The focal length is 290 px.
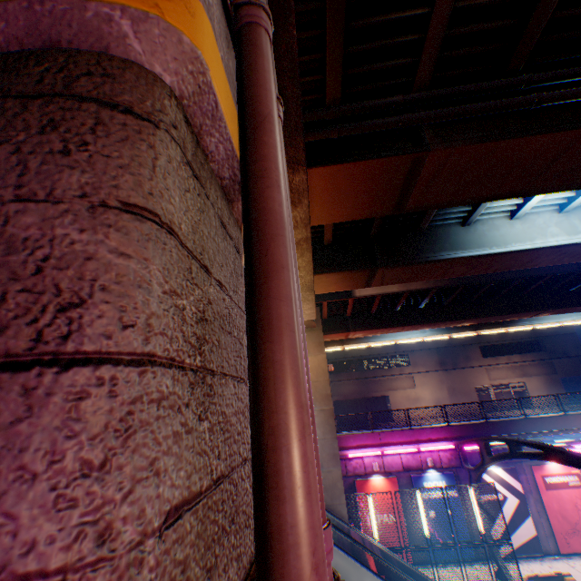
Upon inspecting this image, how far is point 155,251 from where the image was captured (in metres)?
0.85

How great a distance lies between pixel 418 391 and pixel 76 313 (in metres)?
44.2

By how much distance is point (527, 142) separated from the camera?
5797 millimetres

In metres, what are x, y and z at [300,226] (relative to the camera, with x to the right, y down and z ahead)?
(0.23, -1.39, 6.30)

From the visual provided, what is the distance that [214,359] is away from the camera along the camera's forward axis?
1186mm

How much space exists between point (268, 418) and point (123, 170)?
0.86 meters

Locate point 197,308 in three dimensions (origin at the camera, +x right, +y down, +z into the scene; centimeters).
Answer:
(-34, 7, 107)

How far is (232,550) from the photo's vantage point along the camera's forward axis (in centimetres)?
112

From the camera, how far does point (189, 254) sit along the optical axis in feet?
3.46

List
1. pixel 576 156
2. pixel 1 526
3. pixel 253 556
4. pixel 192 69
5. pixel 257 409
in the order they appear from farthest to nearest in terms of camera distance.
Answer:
pixel 576 156, pixel 253 556, pixel 192 69, pixel 257 409, pixel 1 526

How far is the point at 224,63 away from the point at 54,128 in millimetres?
1073

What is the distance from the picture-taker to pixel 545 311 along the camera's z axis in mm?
20891

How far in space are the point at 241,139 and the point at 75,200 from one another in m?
0.82

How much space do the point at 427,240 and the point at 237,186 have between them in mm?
10818

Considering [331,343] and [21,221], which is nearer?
[21,221]

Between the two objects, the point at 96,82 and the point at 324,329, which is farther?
the point at 324,329

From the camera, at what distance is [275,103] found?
1472 mm

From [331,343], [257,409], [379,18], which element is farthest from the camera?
[331,343]

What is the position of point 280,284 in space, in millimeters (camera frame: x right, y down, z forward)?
(-35, -21, 1055)

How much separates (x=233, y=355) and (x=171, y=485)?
2.43ft

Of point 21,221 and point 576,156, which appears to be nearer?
point 21,221

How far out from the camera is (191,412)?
91cm

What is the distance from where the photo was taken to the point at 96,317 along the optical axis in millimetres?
686
